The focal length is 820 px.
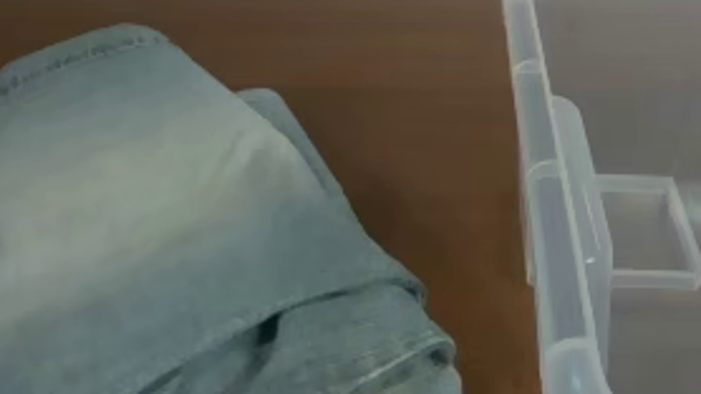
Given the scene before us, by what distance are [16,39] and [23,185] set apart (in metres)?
0.265

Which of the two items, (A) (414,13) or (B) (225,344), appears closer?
(B) (225,344)

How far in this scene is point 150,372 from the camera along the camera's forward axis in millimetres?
258

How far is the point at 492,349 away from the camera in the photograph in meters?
0.330

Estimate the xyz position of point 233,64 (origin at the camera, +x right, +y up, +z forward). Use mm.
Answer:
(-75, 86, 529)

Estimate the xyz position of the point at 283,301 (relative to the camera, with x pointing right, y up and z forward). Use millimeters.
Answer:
(-21, -34, 276)

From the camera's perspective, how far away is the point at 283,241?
0.984 ft

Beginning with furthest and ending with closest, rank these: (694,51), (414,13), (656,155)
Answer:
(414,13), (656,155), (694,51)

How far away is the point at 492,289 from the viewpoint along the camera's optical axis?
1.173 ft

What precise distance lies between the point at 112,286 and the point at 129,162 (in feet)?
0.228

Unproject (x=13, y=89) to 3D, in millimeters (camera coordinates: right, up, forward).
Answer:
(-158, 51, 390)

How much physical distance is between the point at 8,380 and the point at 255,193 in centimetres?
10.9

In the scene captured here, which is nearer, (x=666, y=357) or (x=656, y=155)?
(x=666, y=357)

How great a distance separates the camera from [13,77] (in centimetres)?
39.8

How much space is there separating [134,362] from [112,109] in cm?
14.5

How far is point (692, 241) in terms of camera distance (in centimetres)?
36.4

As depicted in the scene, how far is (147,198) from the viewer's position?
1.096ft

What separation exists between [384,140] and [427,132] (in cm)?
2.5

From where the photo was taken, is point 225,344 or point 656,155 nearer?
point 225,344

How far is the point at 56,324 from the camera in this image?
28.5cm

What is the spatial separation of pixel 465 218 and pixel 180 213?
14.1 cm

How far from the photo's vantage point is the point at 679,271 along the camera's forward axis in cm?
35.2

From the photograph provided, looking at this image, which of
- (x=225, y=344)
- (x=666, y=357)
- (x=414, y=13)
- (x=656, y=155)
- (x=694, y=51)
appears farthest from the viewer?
(x=414, y=13)
